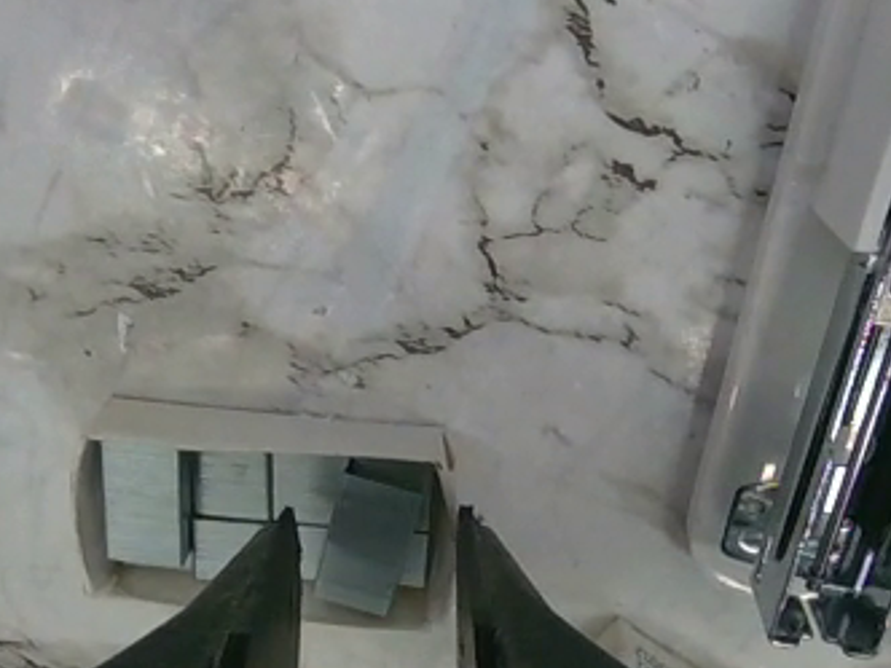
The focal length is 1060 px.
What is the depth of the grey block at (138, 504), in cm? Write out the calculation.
Actual span ≈ 1.3 cm
Edges: (106, 504), (189, 504)
Span in pixels = 189 − 106 = 83 px
Distance from the camera = focal length × actual span ÷ span in pixels = 1060 × 1.3 ÷ 83 = 16.6 cm
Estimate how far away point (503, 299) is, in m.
0.15
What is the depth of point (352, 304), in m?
0.16
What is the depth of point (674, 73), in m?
0.14
